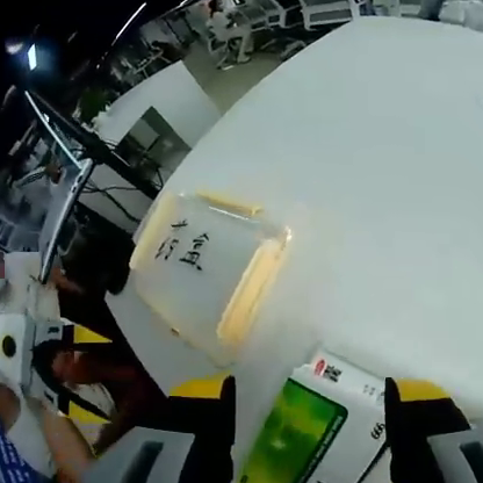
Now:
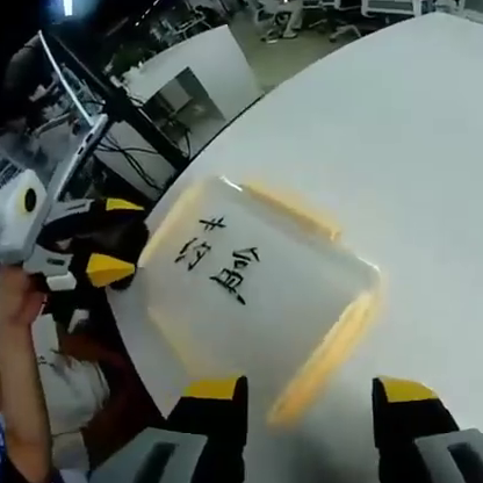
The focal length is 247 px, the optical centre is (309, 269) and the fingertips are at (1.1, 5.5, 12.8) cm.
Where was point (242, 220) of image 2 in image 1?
[198, 217]
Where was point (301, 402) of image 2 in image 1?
[238, 324]
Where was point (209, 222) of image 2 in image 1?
[177, 224]
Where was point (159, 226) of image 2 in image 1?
[142, 237]
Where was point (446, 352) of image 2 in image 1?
[337, 274]
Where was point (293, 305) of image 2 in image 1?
[230, 262]
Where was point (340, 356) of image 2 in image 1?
[260, 286]
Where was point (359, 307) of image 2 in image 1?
[268, 250]
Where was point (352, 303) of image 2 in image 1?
[260, 247]
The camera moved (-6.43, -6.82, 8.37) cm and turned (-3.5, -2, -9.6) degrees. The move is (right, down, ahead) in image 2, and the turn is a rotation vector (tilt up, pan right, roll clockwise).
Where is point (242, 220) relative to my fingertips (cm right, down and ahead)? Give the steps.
Same point in image 1: (198, 217)
Lens distortion: too large to triangulate
Estimated depth ≈ 23.3 cm
Right of the camera ≈ -6.6 cm
Down from the camera ≈ -4.9 cm
Offset = (right, down, depth) − fingertips = (-6.6, -4.9, 23.3) − (1.1, 5.5, 12.8) = (-7.7, -10.4, 10.5) cm
Between the fingers? no
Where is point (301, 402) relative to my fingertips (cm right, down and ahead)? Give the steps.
Same point in image 1: (238, 324)
Lens distortion: too large to triangulate
Estimated depth ≈ 16.5 cm
Right of the camera ≈ -0.6 cm
Down from the camera ≈ 9.9 cm
Offset = (right, down, depth) − fingertips = (-0.6, 9.9, 16.5) − (1.1, 5.5, 12.8) = (-1.7, 4.4, 3.7) cm
Between the fingers? no
